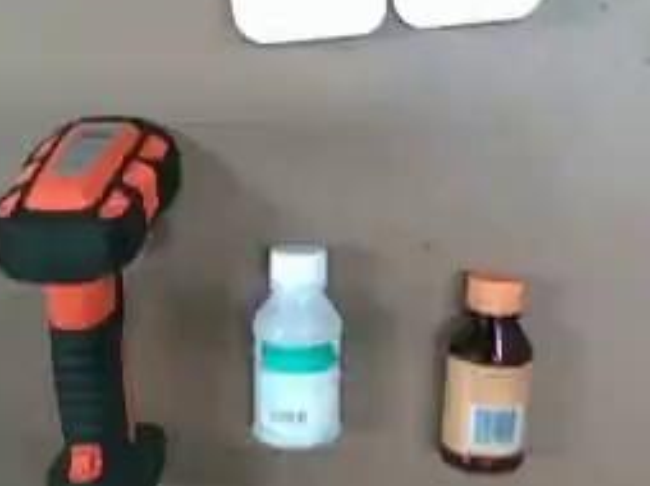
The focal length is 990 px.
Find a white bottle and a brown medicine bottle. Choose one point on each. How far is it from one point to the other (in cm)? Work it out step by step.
White bottle: at (298, 323), depth ≈ 49.4 cm
Brown medicine bottle: at (487, 361), depth ≈ 49.3 cm
Offset across the image ≈ 9.6 cm
Depth offset = 49.4 − 49.3 = 0.1 cm
Total distance = √(offset across the image² + depth offset²) = √(9.6² + 0.1²) = 9.6 cm
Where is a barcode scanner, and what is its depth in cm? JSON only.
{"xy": [78, 218], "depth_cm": 43.2}
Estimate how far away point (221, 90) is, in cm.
50.8
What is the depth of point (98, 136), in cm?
48.7
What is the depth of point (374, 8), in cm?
48.1
